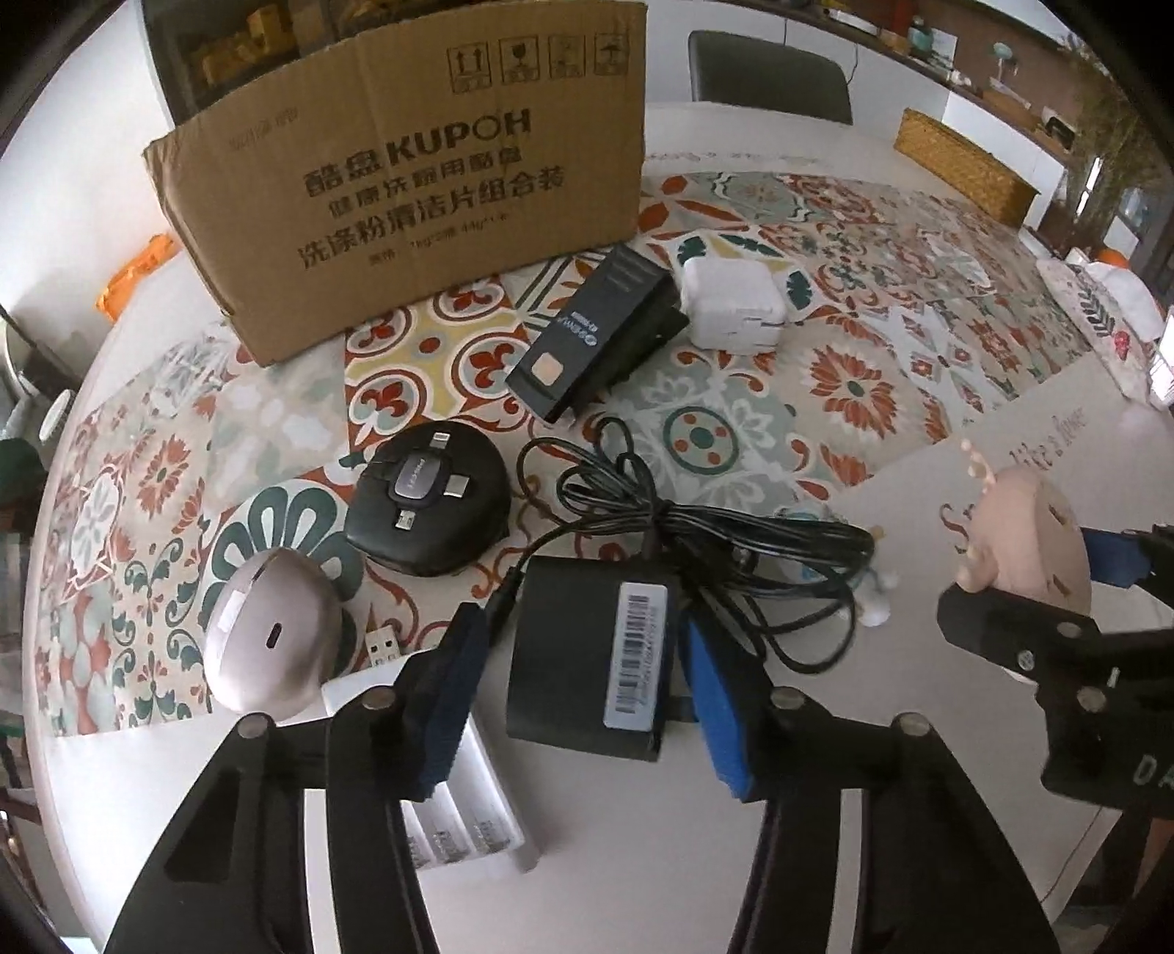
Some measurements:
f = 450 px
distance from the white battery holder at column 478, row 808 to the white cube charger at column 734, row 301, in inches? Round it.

The distance is about 8 inches.

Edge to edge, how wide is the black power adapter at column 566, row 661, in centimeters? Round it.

Just about 4 centimeters.

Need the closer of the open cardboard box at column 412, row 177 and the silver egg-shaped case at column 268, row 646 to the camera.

The silver egg-shaped case is nearer the lens.

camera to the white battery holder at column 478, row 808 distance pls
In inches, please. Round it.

It's 4 inches away.

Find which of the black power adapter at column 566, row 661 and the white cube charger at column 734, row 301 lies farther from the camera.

My answer is the white cube charger.

